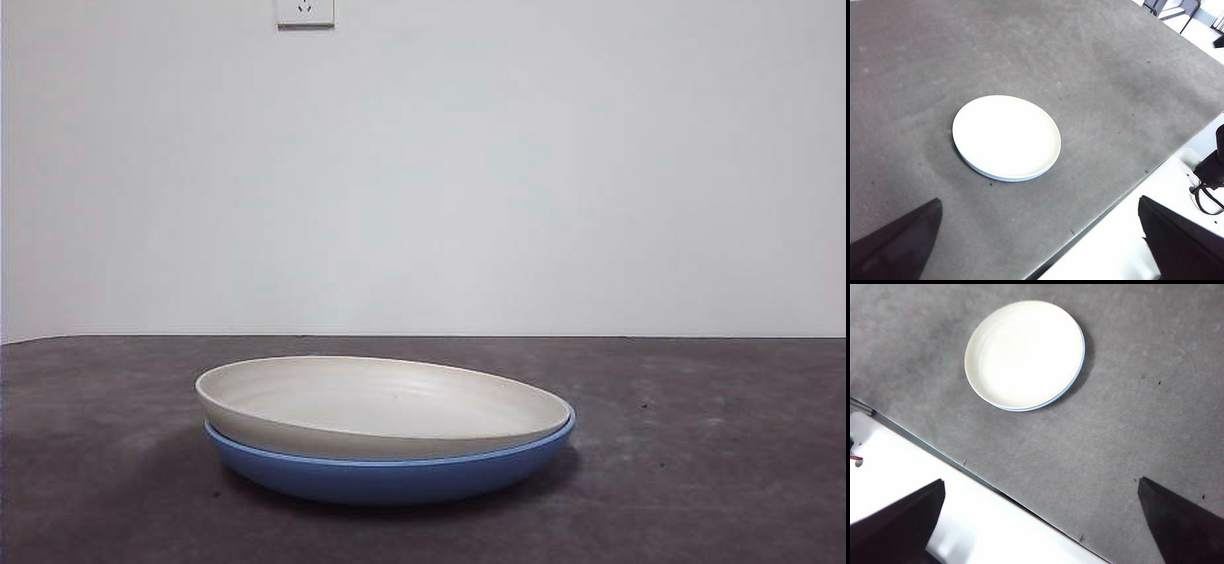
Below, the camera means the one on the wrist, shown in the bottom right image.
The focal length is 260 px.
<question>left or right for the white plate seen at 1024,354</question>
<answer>left</answer>
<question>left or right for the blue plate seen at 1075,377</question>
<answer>right</answer>
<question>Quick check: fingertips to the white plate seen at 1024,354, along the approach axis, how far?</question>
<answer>37.1 cm</answer>
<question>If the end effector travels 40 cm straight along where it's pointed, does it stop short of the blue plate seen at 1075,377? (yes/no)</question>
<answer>no</answer>
